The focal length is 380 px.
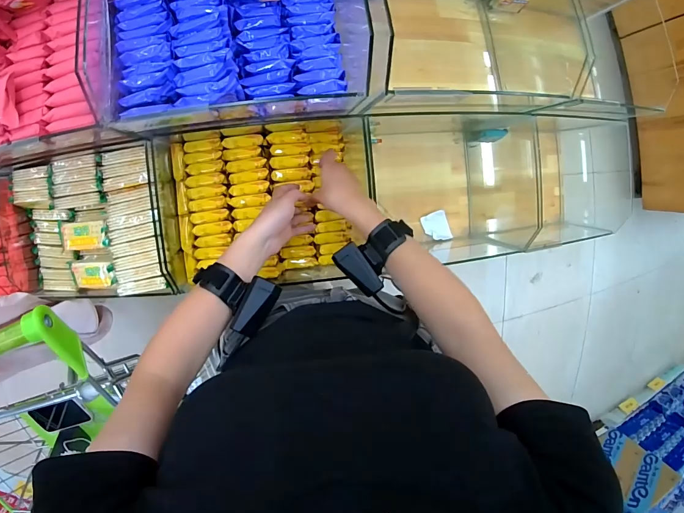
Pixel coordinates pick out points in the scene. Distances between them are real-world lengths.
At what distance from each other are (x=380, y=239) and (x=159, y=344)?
27.6 cm

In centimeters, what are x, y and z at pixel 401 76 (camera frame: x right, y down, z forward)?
(10.7, -28.9, 56.1)

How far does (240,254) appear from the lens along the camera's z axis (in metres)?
0.43

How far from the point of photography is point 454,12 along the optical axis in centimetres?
54.6

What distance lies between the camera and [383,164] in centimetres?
73.9

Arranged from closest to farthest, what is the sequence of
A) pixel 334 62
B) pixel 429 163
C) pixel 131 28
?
pixel 131 28 < pixel 334 62 < pixel 429 163

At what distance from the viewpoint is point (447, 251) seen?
0.80 meters

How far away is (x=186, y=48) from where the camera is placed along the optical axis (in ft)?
1.17

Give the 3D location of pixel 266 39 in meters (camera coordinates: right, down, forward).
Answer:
(-0.089, -0.278, 0.417)

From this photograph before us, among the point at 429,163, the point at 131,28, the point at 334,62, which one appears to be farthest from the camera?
the point at 429,163

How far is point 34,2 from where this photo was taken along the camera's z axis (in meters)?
0.25

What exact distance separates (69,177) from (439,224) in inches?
27.52

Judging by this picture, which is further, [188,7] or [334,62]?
[334,62]

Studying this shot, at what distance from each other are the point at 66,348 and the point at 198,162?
1.116 ft

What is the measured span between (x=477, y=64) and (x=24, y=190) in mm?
817

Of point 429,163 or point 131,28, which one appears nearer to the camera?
point 131,28

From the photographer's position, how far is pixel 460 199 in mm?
785

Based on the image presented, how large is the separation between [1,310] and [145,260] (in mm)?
262

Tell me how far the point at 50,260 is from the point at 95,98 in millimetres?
377

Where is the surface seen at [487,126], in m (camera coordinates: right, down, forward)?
(0.314, -0.258, 0.708)

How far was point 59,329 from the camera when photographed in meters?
0.30

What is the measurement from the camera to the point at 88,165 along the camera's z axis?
1.504ft
